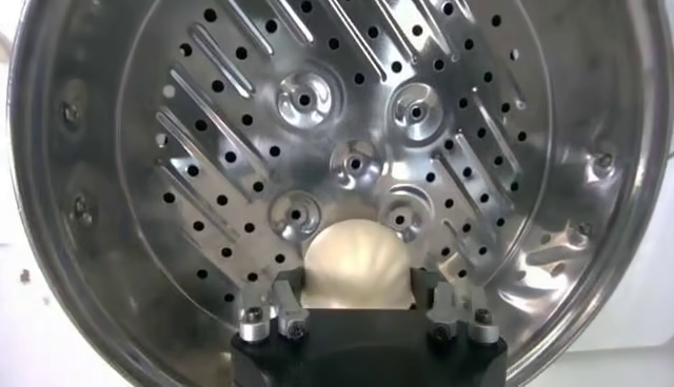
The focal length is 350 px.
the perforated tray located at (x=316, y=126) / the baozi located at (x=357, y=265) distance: 9 cm.
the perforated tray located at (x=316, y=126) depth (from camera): 22 cm.
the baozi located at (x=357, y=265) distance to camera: 23 cm.
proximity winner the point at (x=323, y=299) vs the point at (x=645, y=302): The point at (x=323, y=299).
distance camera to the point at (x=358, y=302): 22 cm.
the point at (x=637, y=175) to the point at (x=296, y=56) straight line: 20 cm.
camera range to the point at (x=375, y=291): 23 cm.
